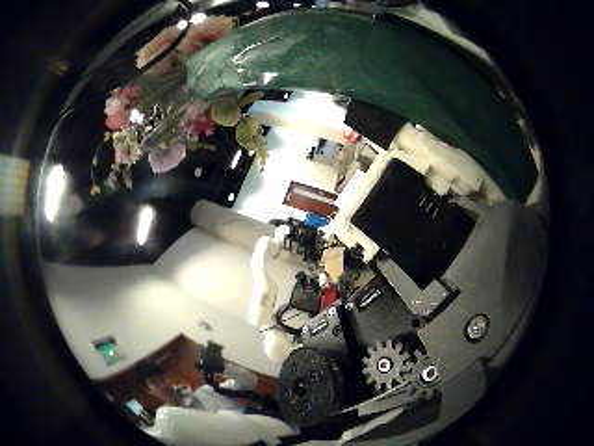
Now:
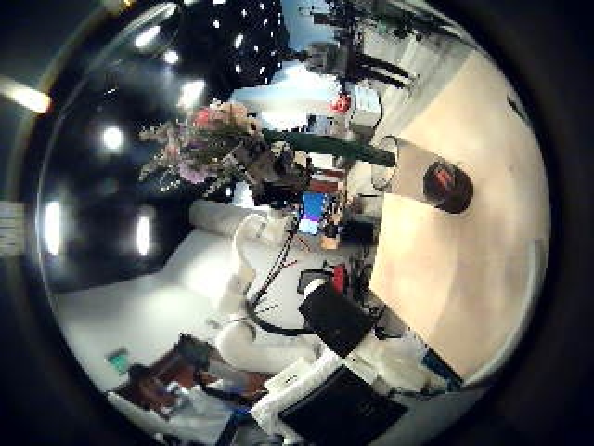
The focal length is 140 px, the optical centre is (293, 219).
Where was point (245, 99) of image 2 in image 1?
[261, 110]
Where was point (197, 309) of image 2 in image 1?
[190, 309]
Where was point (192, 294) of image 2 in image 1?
[185, 293]
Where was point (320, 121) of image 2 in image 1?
[329, 146]
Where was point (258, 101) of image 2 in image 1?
[274, 115]
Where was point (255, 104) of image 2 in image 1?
[270, 118]
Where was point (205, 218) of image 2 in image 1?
[207, 219]
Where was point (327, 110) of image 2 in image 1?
[339, 138]
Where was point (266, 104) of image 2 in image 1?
[282, 120]
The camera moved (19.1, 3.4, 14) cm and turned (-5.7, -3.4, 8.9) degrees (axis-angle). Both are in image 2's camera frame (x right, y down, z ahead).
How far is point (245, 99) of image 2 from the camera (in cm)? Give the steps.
Match in image 1: (261, 110)
Lens distortion: too large to triangulate
Estimated depth ≈ 280.6 cm
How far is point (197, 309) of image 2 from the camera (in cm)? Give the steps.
Match in image 1: (190, 309)
Lens distortion: too large to triangulate
Estimated depth ≈ 148.3 cm
